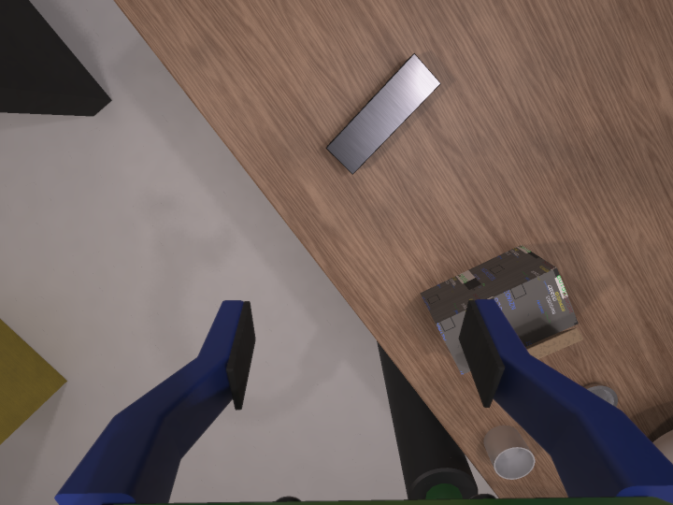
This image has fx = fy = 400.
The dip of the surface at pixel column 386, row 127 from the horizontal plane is 0 degrees.
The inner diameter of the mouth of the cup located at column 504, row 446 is 4.5 centimetres.
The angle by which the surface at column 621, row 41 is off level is 0 degrees.
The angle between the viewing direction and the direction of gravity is 18 degrees.
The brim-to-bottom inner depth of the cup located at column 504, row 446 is 2.8 centimetres.
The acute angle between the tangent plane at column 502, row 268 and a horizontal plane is 90 degrees.
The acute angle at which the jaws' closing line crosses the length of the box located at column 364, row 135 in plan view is 46 degrees.
